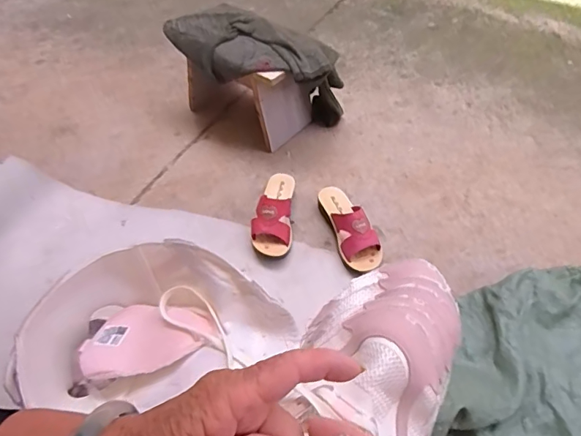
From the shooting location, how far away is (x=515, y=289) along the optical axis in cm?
87.7

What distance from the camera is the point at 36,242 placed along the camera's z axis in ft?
3.316

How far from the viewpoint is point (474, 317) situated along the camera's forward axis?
87.9cm

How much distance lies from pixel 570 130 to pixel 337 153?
0.625m

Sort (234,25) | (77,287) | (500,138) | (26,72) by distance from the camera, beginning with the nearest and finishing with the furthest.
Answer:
(77,287) → (234,25) → (500,138) → (26,72)

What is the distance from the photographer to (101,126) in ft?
4.096

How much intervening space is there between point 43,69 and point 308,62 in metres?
0.892

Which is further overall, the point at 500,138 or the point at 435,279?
the point at 500,138

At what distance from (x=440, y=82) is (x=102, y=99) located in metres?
0.989

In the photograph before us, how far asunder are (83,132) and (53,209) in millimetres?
289

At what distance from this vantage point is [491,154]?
3.894 feet

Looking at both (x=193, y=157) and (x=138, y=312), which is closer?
(x=138, y=312)

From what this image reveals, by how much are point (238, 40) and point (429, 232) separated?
0.618 meters

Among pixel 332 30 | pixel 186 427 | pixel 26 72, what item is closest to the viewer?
pixel 186 427

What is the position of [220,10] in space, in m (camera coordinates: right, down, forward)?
(-0.179, -0.528, 1.172)

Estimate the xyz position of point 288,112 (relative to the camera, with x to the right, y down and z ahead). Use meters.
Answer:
(-0.006, -0.279, 1.223)

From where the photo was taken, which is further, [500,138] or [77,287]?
[500,138]

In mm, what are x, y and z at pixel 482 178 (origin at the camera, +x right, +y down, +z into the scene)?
(464, -95, 1140)

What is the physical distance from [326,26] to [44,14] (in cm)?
101.3

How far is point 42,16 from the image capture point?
1617mm

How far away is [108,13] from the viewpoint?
163.1 centimetres

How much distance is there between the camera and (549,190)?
1.125 meters

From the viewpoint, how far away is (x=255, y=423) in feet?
0.767
